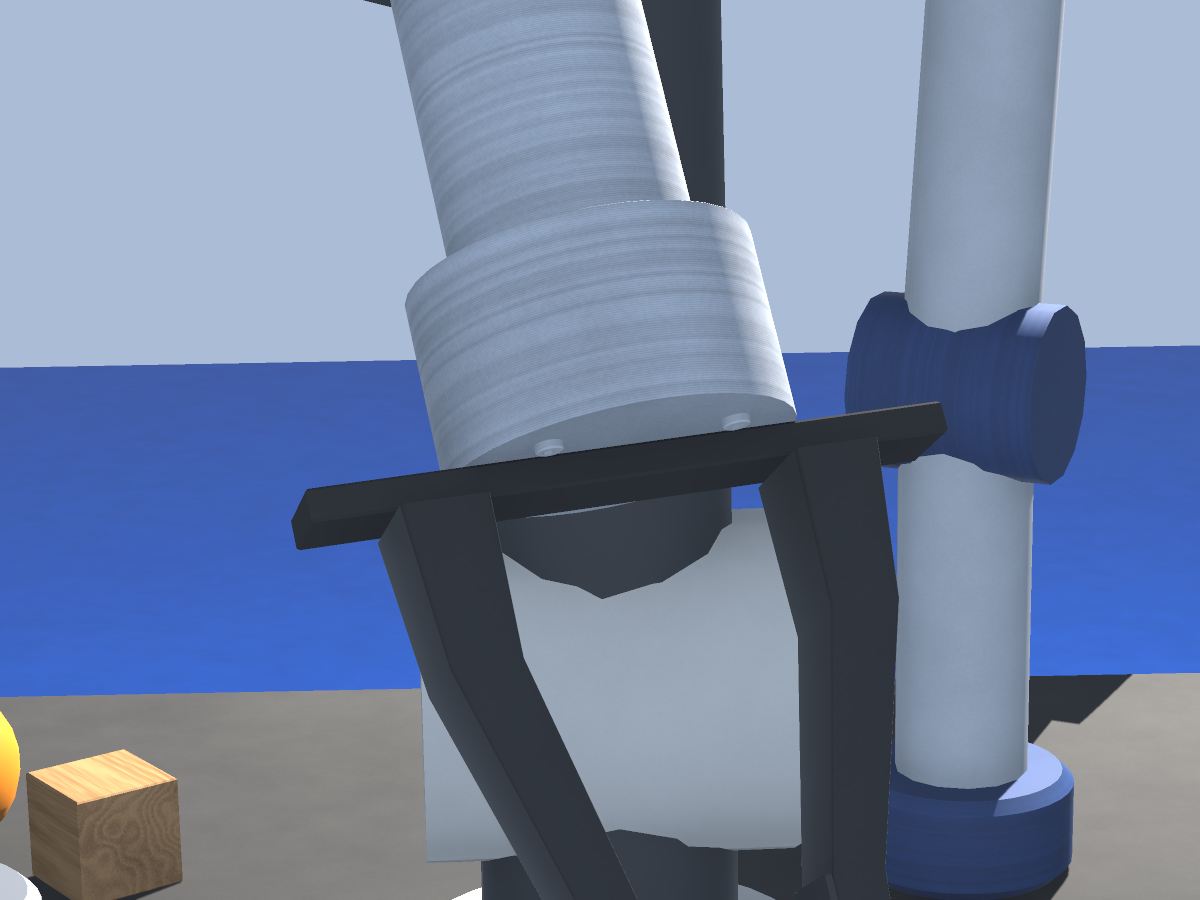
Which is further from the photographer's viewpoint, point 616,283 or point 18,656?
point 18,656

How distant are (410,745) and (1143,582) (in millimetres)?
2978

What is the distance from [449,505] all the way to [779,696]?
0.309m

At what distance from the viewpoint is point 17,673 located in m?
3.663

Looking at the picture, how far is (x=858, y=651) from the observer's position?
49.6 cm

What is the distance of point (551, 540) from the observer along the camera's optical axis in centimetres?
78.5

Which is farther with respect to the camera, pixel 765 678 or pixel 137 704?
pixel 137 704

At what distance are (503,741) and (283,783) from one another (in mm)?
615

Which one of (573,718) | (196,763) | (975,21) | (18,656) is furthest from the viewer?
(18,656)

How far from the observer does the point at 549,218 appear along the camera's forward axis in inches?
19.18

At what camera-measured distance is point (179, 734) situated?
1.131 meters

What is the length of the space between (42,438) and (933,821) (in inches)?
160.57

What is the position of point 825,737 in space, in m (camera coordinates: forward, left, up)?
(0.494, -0.039, -0.049)

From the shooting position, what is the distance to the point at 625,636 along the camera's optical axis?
779 millimetres

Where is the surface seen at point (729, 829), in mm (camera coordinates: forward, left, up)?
(799, -36, -105)

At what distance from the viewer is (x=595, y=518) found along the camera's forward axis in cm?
78.2

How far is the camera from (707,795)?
0.786 metres
